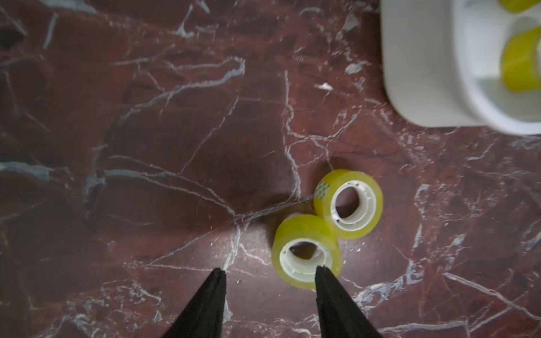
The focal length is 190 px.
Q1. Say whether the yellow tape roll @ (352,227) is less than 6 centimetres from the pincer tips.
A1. No.

